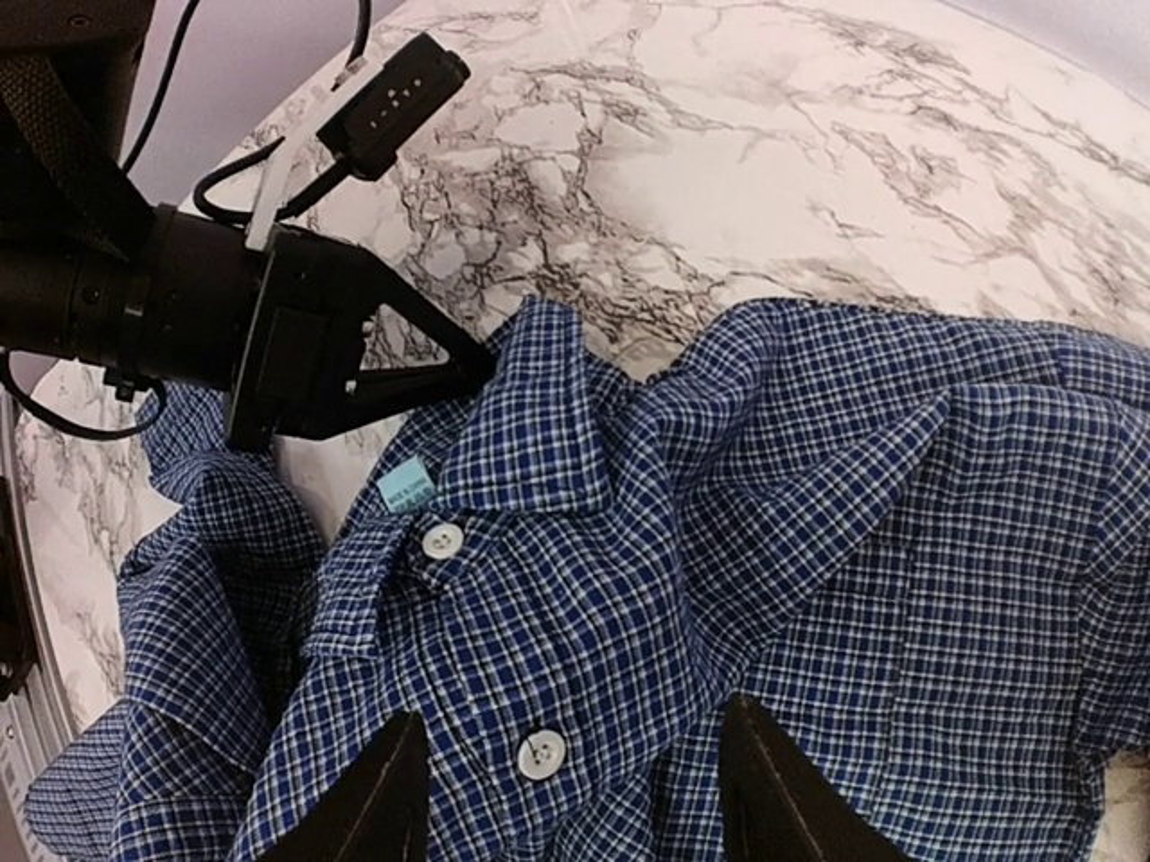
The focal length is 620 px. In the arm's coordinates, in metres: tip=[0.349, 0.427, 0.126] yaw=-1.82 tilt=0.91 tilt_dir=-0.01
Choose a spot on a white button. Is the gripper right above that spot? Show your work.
White button: at (545, 749)
Going straight down, the gripper lands at: (629, 721)
Error right in the image ≈ -0.017 m
Error up in the image ≈ -0.005 m
Image right, in the arm's axes = (cos(yaw), sin(yaw)) = (cos(-1.82), sin(-1.82)) = (-0.247, -0.969)
Image up, in the arm's axes = (-sin(yaw), cos(yaw)) = (0.969, -0.247)
Move = error right × image right + error up × image up = -0.017 × (-0.247, -0.969) + (-0.005) × (0.969, -0.247) = (-0.001, 0.018) m
Target = tip + move = (0.349, 0.427) + (-0.001, 0.018) = (0.348, 0.445) m
Distance to move = √((-0.001)² + 0.018²) = 0.018 m
Lined up (within 0.02 m)? 0.018 < 0.02, so yes
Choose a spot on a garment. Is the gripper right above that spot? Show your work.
Garment: at (868, 521)
Going straight down, the gripper lands at: (629, 721)
Error right in the image ≈ 0.071 m
Error up in the image ≈ 0.051 m
Image right, in the arm's axes = (cos(yaw), sin(yaw)) = (cos(-1.82), sin(-1.82)) = (-0.247, -0.969)
Image up, in the arm's axes = (-sin(yaw), cos(yaw)) = (0.969, -0.247)
Move = error right × image right + error up × image up = 0.071 × (-0.247, -0.969) + 0.051 × (0.969, -0.247) = (0.032, -0.081) m
Target = tip + move = (0.349, 0.427) + (0.032, -0.081) = (0.381, 0.346) m
Distance to move = √(0.032² + (-0.081)²) = 0.087 m
Lined up (within 0.02 m)? 0.087 ≥ 0.02, so no
